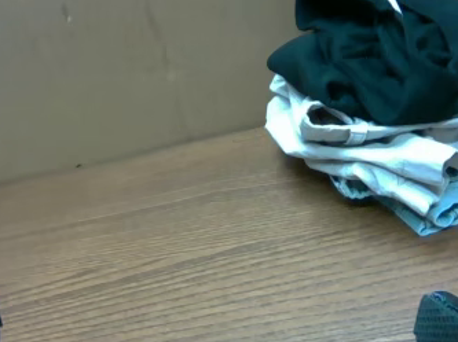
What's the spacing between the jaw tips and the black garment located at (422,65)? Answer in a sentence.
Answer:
Distance from the claw tips to the black garment located at (422,65) is estimated at 12.2 inches.
